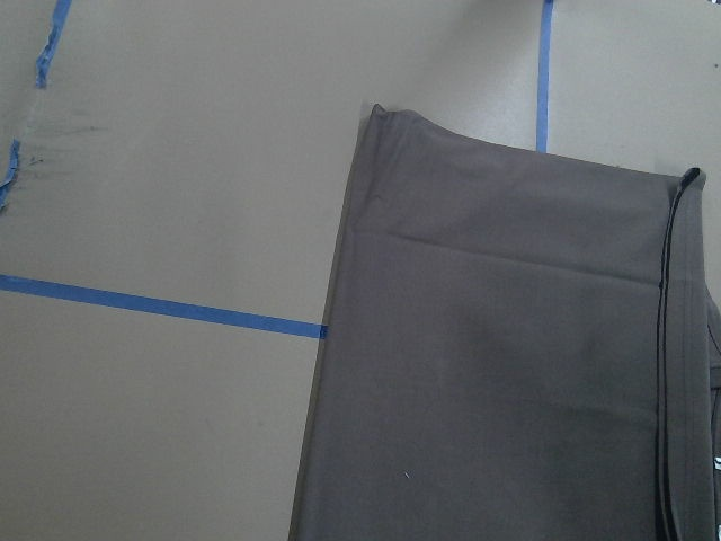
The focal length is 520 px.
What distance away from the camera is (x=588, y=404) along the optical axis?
1.309ft

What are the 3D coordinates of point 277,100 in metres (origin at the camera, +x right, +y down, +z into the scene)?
(-0.066, -0.137, 0.415)

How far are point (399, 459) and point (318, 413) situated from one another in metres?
0.065

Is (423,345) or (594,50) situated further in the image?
(594,50)

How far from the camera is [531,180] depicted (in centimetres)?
44.0

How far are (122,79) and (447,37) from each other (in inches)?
10.72

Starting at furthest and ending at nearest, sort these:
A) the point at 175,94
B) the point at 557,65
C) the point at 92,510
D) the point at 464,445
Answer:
the point at 557,65, the point at 175,94, the point at 464,445, the point at 92,510

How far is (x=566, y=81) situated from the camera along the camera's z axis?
0.474m

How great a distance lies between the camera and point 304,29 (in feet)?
1.431

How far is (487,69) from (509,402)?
285 mm

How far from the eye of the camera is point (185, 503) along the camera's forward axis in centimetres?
33.2

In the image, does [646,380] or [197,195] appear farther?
[646,380]

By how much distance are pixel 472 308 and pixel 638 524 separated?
0.648 feet

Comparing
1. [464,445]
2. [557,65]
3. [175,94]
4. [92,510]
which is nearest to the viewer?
[92,510]

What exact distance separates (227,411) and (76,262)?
145 mm

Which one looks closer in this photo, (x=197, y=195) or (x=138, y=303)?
(x=138, y=303)

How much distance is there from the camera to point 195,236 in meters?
0.376

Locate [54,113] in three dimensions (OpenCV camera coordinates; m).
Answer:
(-0.222, -0.116, 0.379)

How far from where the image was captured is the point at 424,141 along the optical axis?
1.411 ft

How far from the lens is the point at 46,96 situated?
381 millimetres

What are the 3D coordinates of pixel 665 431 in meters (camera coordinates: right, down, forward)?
(0.235, 0.122, 0.404)

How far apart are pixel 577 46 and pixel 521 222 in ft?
0.633

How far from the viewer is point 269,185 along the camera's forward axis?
1.300 feet
